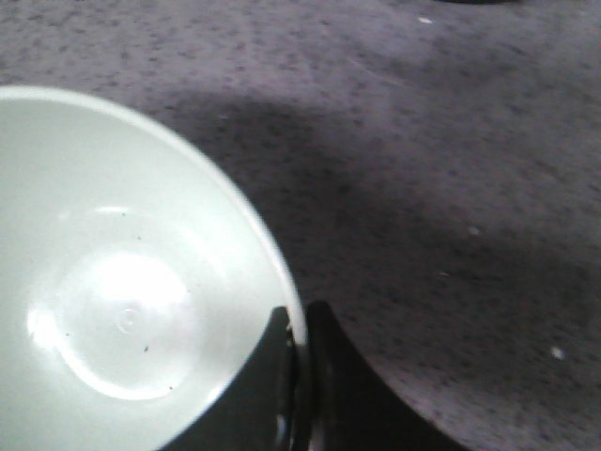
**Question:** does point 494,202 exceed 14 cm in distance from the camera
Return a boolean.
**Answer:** True

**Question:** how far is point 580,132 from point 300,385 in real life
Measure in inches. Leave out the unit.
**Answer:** 6.0

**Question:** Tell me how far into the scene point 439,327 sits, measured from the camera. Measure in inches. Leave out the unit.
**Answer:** 7.2

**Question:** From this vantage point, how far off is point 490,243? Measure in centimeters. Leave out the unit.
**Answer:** 18.1

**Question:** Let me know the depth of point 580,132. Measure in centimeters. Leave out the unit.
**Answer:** 17.8

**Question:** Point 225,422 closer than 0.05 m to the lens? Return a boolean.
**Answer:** False

